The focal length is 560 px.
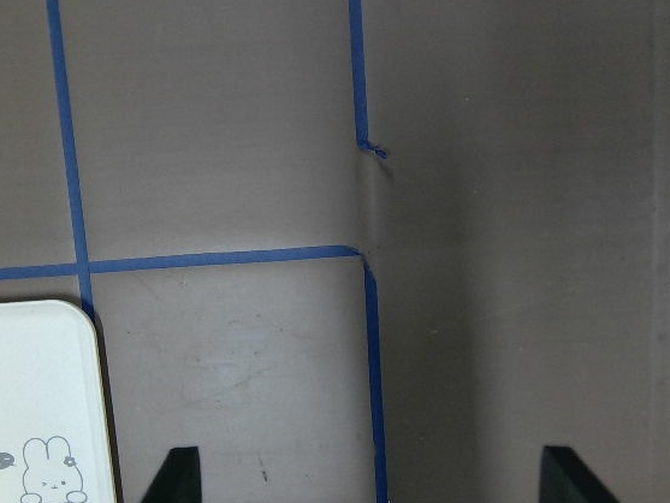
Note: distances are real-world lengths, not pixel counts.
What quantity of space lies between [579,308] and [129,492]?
16.56 inches

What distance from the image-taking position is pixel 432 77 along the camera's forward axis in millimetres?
450

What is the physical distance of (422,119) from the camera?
0.453m

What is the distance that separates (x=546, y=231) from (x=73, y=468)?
45.3cm

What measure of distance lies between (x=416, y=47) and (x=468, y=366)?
0.267 m

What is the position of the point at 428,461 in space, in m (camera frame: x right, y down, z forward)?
(0.082, 0.183, 0.485)

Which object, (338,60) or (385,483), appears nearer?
(338,60)

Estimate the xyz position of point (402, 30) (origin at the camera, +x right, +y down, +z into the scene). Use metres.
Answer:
(0.054, -0.175, 0.446)

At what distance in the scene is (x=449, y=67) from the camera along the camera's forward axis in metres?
0.449

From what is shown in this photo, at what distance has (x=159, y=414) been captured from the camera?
48.0cm

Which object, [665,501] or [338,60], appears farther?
[665,501]

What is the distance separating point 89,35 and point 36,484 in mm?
385

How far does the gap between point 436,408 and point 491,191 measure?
0.624ft

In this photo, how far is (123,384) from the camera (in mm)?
477

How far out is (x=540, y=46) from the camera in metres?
0.447

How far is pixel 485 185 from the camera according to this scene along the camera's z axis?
1.507ft

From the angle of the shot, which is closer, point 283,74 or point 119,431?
point 283,74

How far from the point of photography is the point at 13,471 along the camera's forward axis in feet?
1.587

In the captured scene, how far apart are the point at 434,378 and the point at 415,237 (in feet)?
0.402

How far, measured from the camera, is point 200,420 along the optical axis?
1.578 feet

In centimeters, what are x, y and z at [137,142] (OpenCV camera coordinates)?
(-16.1, -8.9, 45.5)
